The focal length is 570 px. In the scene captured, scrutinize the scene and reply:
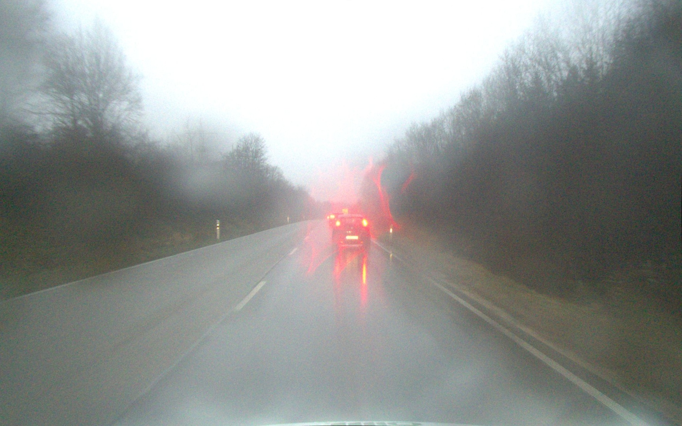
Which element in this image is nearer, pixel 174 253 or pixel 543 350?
pixel 543 350

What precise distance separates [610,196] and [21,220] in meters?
18.4

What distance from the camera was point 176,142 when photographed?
40417mm

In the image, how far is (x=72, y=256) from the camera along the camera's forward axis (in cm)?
1869

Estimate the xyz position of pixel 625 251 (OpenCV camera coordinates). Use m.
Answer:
(6.21, 0.88, 12.77)

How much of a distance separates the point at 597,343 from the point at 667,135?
1042 cm

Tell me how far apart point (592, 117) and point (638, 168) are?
449cm

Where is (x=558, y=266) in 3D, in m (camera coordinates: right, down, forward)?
(6.98, 1.77, 18.86)

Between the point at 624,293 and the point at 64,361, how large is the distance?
12589 millimetres

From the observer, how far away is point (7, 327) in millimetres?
7546

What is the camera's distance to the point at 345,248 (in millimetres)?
23843

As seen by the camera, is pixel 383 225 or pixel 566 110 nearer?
pixel 566 110

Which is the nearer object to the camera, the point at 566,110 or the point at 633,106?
the point at 633,106

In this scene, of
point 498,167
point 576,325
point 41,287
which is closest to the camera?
point 576,325

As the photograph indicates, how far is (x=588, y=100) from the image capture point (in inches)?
755

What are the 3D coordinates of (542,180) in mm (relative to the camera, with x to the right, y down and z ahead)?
(7059, -999, 20627)

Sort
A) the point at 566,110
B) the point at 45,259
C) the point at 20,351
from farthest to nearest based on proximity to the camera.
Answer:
the point at 566,110 → the point at 45,259 → the point at 20,351

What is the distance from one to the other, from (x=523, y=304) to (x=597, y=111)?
11678 millimetres

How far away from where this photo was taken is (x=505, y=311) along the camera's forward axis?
9.69 m

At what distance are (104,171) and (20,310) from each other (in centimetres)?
1847

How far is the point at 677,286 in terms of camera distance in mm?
11843

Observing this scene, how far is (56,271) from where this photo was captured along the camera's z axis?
13.9 metres

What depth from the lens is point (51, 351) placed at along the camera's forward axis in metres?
6.21
